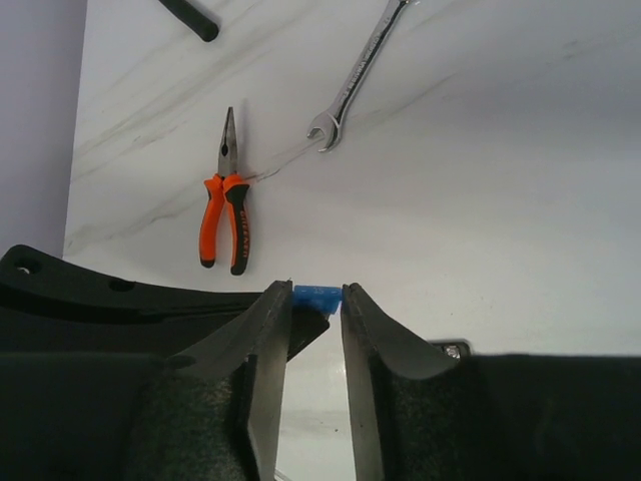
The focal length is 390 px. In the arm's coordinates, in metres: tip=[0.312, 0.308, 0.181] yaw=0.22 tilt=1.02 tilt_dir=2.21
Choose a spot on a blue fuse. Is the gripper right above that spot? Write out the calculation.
Blue fuse: pixel (318, 298)
Where the gripper would land: (443, 271)
Error right in the picture ~ 0.003 m
Error up in the picture ~ -0.003 m
Picture right, in the arm's axes = (cos(yaw), sin(yaw)) = (cos(0.22), sin(0.22)) = (0.976, 0.218)
Picture up, in the arm's axes = (-sin(yaw), cos(yaw)) = (-0.218, 0.976)
Move = error right * picture right + error up * picture up = 0.003 * (0.976, 0.218) + (-0.003) * (-0.218, 0.976) = (0.004, -0.002) m
Target = tip + move = (0.312, 0.308) + (0.004, -0.002) = (0.316, 0.306) m
Length of the move = sqrt(0.004**2 + (-0.002)**2) = 0.004 m
Lined up (within 0.02 m)? 0.004 < 0.02, so yes
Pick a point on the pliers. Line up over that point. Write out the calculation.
Pliers: pixel (227, 187)
Where the gripper would land: (443, 271)
Error right in the picture ~ -0.195 m
Error up in the picture ~ 0.074 m
Picture right, in the arm's axes = (cos(yaw), sin(yaw)) = (cos(0.22), sin(0.22)) = (0.976, 0.218)
Picture up, in the arm's axes = (-sin(yaw), cos(yaw)) = (-0.218, 0.976)
Move = error right * picture right + error up * picture up = -0.195 * (0.976, 0.218) + 0.074 * (-0.218, 0.976) = (-0.206, 0.030) m
Target = tip + move = (0.312, 0.308) + (-0.206, 0.030) = (0.106, 0.338) m
Length of the move = sqrt((-0.206)**2 + 0.030**2) = 0.208 m
Already lined up (within 0.02 m)? 0.208 >= 0.02, so no
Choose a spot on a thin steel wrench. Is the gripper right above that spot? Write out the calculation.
Thin steel wrench: pixel (331, 120)
Where the gripper would land: (443, 271)
Error right in the picture ~ -0.090 m
Error up in the picture ~ 0.124 m
Picture right, in the arm's axes = (cos(yaw), sin(yaw)) = (cos(0.22), sin(0.22)) = (0.976, 0.218)
Picture up, in the arm's axes = (-sin(yaw), cos(yaw)) = (-0.218, 0.976)
Move = error right * picture right + error up * picture up = -0.090 * (0.976, 0.218) + 0.124 * (-0.218, 0.976) = (-0.115, 0.101) m
Target = tip + move = (0.312, 0.308) + (-0.115, 0.101) = (0.197, 0.409) m
Length of the move = sqrt((-0.115)**2 + 0.101**2) = 0.153 m
Lined up (within 0.02 m)? 0.153 >= 0.02, so no
